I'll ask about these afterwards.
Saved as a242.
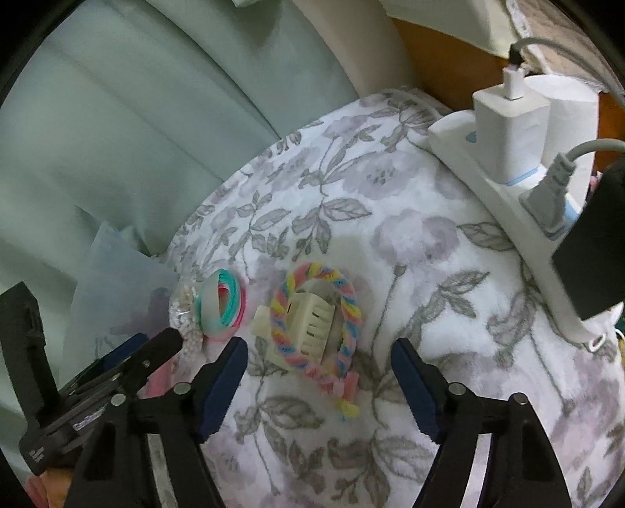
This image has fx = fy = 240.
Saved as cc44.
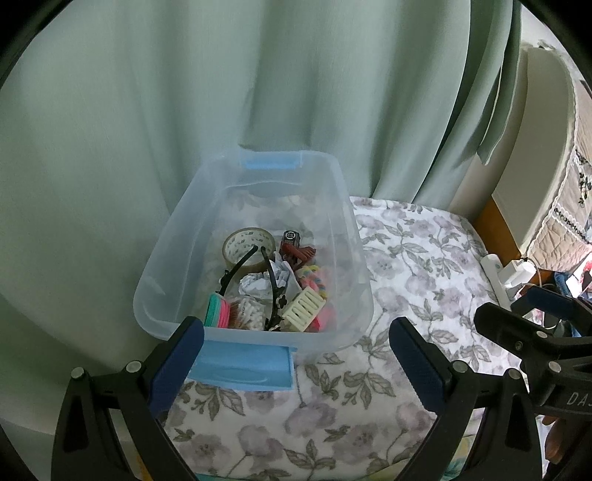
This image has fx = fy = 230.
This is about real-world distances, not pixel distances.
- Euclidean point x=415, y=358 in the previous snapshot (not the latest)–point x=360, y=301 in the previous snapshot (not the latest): 7.6 cm
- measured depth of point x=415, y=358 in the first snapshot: 8.7 cm
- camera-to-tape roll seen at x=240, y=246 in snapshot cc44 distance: 37.2 cm
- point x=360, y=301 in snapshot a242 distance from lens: 16.1 cm
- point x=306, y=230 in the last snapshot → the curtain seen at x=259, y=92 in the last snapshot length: 28.7 cm
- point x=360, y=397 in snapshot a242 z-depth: 13.4 cm
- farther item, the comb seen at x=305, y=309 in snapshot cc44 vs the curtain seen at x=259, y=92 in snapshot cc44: the curtain
